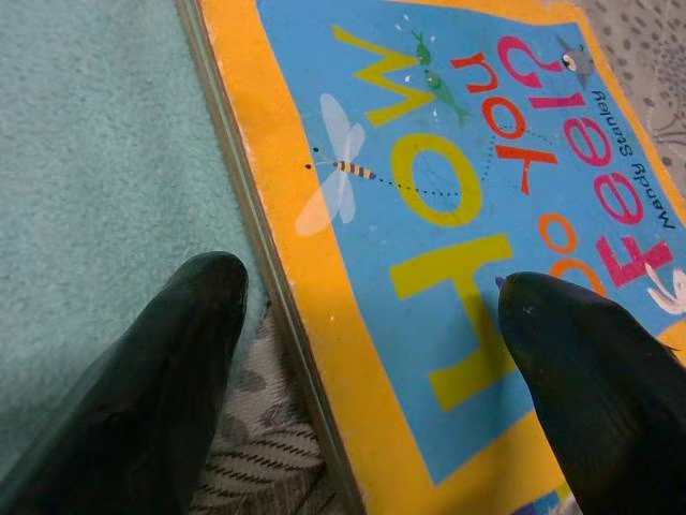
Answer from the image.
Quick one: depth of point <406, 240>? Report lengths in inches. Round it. 4 inches
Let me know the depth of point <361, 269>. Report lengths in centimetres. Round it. 10 centimetres
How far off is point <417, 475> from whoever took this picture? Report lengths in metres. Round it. 0.09 metres
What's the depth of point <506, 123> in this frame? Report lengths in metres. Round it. 0.15 metres
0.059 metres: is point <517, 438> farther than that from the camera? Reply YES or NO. YES
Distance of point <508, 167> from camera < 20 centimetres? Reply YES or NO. YES
